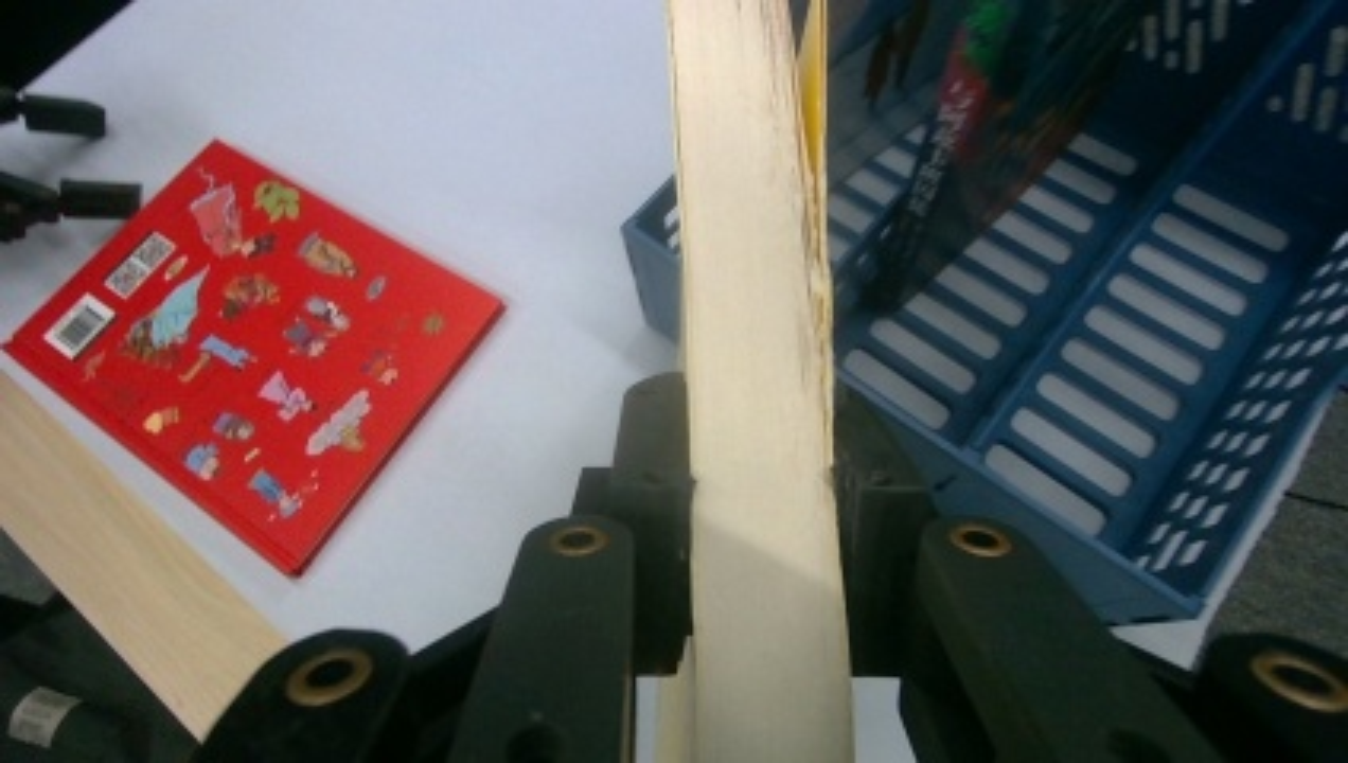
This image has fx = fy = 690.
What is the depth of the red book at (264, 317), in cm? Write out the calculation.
Actual size ≈ 17.2 cm
Endpoints: (150, 462), (347, 213)
Apparent size = √((347 - 150)² + (462 - 213)²) = 318 px
Depth = focal length × actual size / apparent size = 690 × 17.2 / 318 = 37.3 cm
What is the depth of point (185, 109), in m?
0.473
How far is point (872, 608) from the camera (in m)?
0.078
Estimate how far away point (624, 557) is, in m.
0.067
